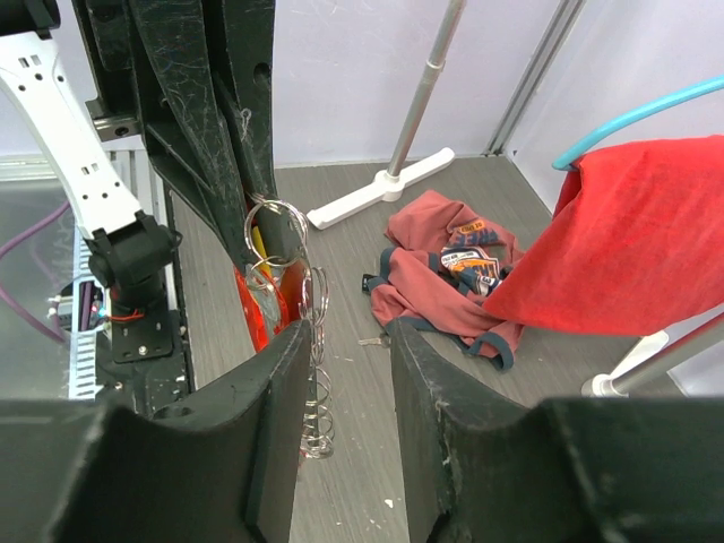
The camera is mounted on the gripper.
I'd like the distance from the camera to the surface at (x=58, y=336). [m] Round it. 0.55 meters
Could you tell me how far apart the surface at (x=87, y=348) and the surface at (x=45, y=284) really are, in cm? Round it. 12 centimeters
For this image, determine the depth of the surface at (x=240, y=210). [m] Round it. 0.18 meters
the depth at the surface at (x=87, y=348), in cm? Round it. 55 centimeters
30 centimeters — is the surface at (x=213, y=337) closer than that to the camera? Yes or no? no
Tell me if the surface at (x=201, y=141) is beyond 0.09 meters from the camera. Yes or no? yes
